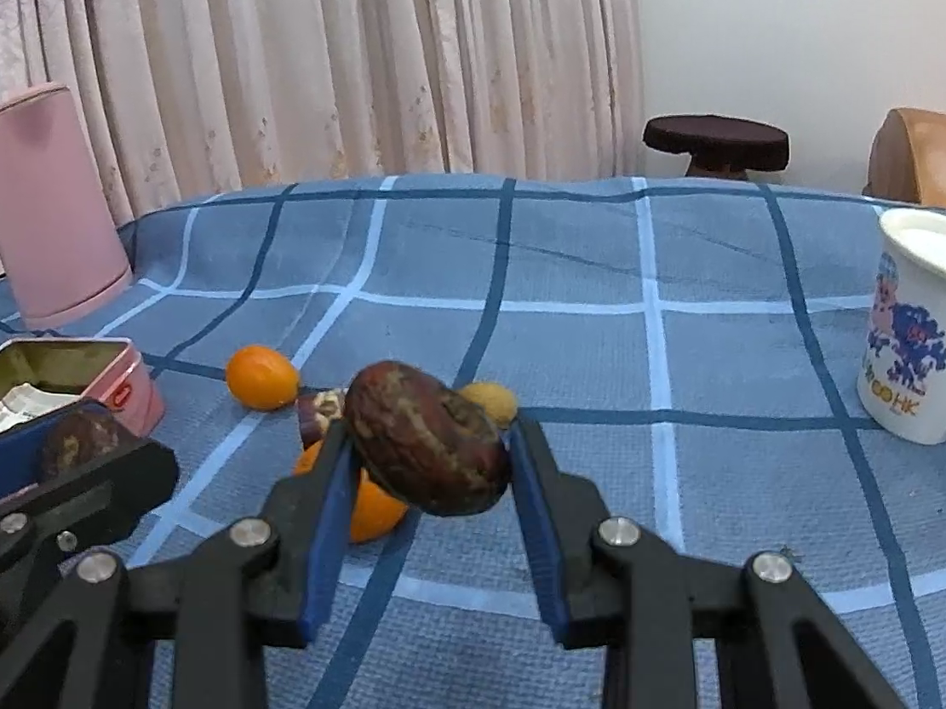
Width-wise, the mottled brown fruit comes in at 0.026 m.
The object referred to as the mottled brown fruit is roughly 0.040 m long.
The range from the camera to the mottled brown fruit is 0.102 m.
